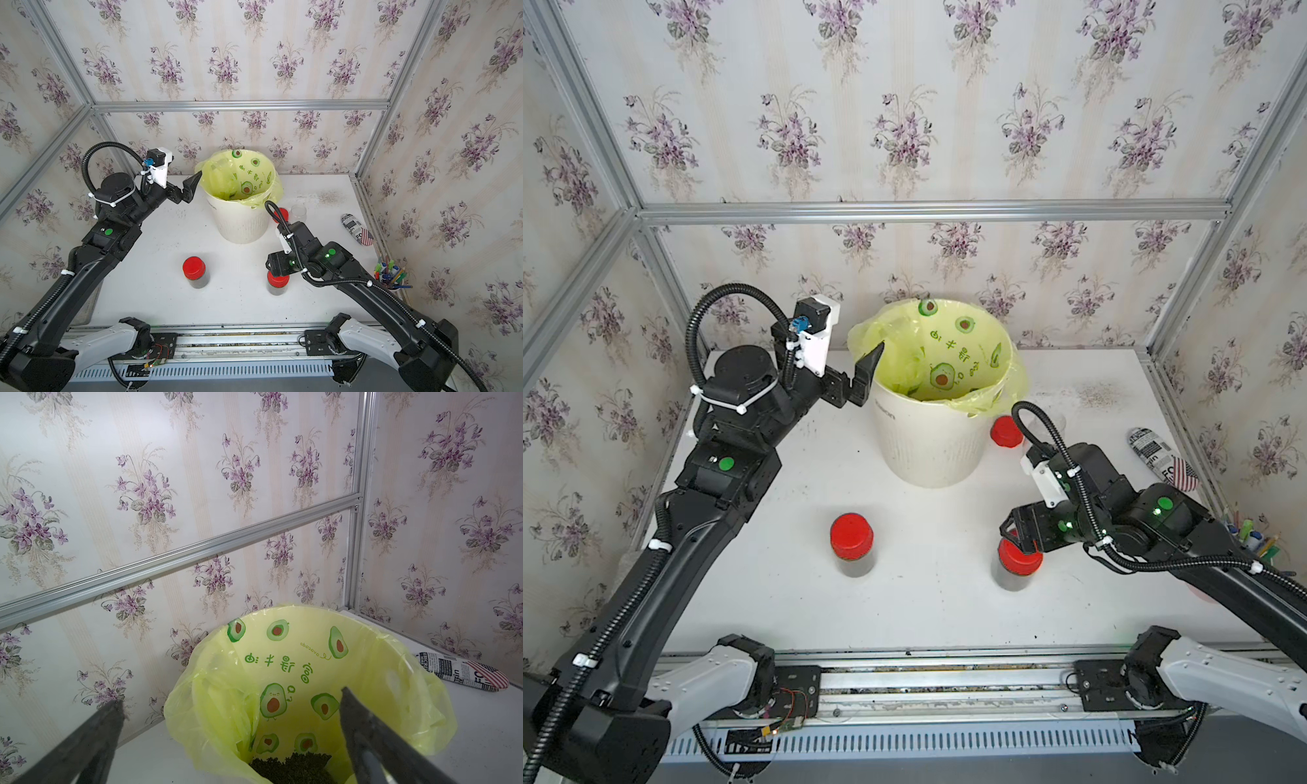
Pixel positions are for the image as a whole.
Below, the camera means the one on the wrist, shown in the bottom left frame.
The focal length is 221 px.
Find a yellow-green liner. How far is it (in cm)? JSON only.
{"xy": [374, 663], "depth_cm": 30.1}
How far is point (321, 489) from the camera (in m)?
0.687
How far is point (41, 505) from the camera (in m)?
0.374
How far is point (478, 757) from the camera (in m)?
0.412
